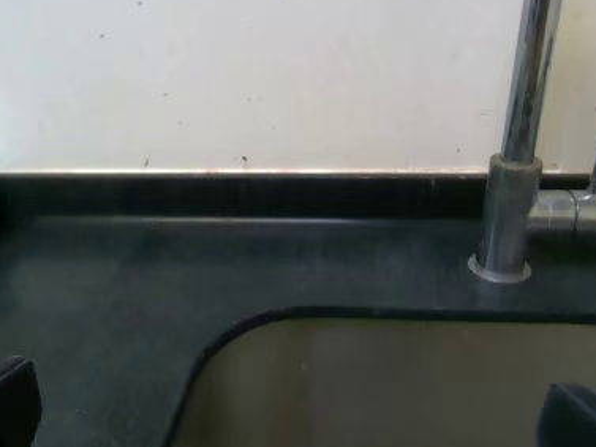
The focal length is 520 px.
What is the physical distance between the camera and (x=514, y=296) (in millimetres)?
359

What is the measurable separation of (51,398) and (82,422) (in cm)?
3.0

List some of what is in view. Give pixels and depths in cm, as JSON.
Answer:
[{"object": "white wall", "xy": [258, 37], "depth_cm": 41.7}, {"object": "chrome faucet", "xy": [528, 86], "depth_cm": 33.5}]

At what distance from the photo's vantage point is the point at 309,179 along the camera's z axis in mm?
451

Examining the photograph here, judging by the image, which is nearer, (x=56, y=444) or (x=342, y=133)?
(x=56, y=444)

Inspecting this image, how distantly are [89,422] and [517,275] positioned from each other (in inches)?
11.71

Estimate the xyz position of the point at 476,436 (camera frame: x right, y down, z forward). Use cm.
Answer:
(13.2, 15.8, 38.4)

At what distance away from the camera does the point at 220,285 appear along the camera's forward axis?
383 millimetres

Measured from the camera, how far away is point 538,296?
35.8 cm

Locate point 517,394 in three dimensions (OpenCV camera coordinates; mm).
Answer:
(155, 121, 366)

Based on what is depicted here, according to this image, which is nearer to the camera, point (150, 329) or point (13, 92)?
point (150, 329)

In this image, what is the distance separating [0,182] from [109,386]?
27.6 centimetres

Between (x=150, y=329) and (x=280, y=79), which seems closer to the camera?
(x=150, y=329)

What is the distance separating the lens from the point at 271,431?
36.2 cm

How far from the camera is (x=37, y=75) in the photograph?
44.3 centimetres

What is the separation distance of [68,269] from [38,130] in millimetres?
144

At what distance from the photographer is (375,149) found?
0.450 metres

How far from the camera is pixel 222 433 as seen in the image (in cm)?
33.0
